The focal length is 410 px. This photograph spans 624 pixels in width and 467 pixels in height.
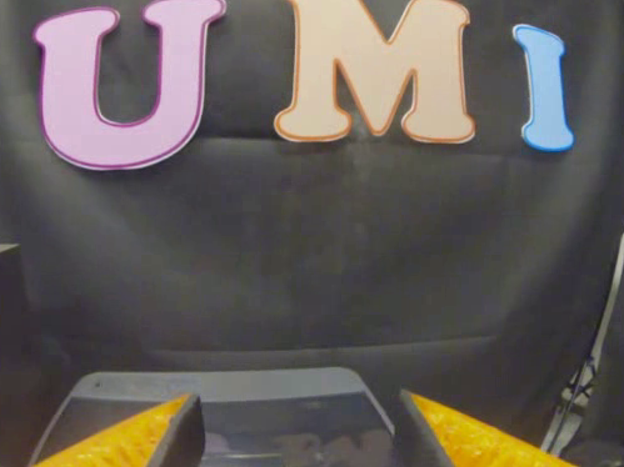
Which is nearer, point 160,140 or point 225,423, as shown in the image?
point 225,423

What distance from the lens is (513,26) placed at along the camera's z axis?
609 mm

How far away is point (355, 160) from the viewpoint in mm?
596

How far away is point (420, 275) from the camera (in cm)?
64.7

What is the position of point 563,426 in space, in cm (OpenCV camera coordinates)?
(75.9, 66.1, 92.9)

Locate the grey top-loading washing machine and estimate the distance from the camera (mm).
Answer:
(264, 400), 428 mm

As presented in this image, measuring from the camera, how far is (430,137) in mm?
608

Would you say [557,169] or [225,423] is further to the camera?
[557,169]

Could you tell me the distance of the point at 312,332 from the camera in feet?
2.070

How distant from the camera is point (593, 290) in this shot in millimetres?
747

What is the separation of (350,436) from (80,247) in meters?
0.479

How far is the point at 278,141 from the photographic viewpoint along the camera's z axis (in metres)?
0.572

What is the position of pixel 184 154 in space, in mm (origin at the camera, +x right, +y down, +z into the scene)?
(-181, -130, 553)

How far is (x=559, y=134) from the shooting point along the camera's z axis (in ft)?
2.167

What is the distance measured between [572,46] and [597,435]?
1.192m

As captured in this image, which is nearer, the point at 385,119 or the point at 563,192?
the point at 385,119

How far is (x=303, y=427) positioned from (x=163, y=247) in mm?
349

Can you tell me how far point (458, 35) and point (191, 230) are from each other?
22.27 inches
